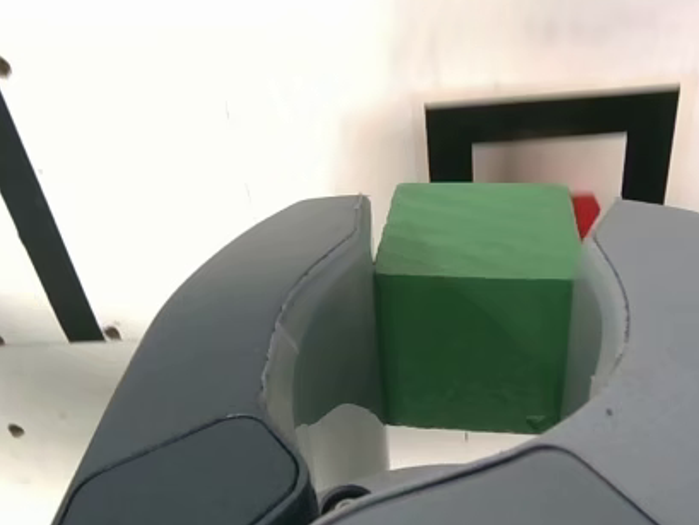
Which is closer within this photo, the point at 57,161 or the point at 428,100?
the point at 428,100

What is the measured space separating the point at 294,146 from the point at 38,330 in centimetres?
17.3

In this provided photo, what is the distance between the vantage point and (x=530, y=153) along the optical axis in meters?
0.270

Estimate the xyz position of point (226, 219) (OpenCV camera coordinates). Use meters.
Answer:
(-0.054, -0.019, 0.299)

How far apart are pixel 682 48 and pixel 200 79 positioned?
18.4 cm

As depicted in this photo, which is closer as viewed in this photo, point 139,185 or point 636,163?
point 636,163

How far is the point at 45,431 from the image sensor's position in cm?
38.5

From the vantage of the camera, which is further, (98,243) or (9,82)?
(98,243)

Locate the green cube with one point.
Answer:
[479, 305]

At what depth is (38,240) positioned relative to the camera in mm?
314

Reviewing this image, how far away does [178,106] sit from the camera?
0.273m

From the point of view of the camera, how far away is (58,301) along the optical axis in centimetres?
33.3

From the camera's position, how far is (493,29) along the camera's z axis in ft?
0.806

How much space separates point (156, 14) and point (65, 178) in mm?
87

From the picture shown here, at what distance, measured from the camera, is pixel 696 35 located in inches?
9.42

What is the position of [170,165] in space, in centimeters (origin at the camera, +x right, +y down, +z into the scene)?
(-7.6, -4.2, 28.7)

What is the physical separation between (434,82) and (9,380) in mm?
277

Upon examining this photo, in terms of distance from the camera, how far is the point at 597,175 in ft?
0.892
